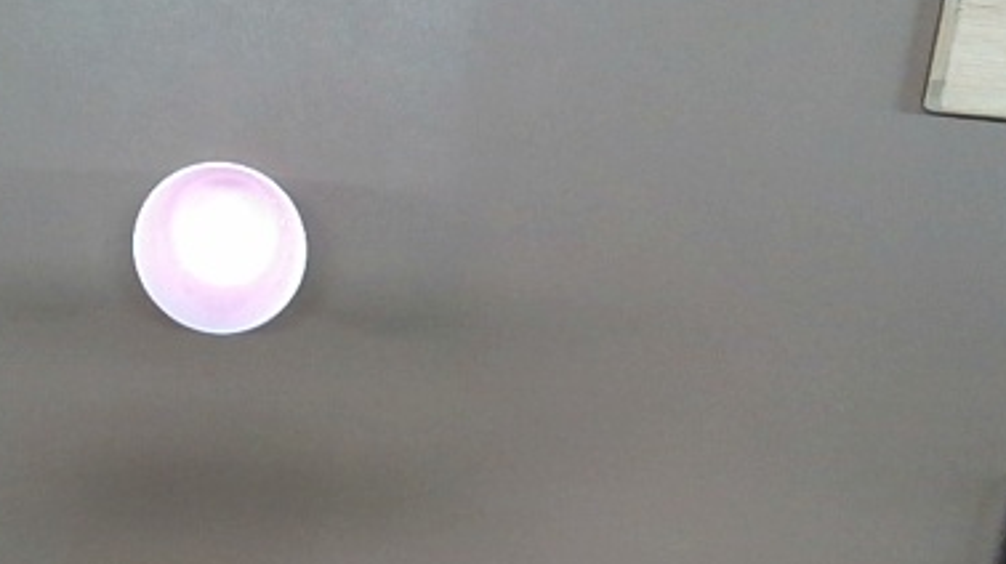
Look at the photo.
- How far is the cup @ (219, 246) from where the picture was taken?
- Approximately 0.484 meters
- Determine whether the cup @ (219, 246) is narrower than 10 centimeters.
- Yes
